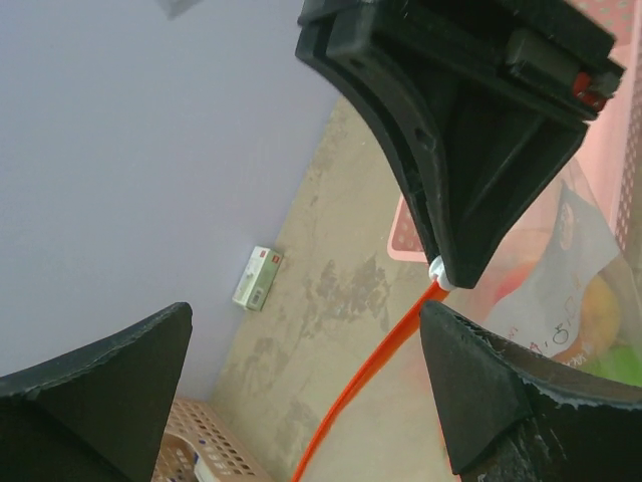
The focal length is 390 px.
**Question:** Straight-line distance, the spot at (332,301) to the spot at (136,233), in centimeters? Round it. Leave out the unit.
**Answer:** 33

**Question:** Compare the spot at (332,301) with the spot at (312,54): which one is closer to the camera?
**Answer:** spot at (312,54)

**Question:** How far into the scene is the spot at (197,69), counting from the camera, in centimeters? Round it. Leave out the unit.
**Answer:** 65

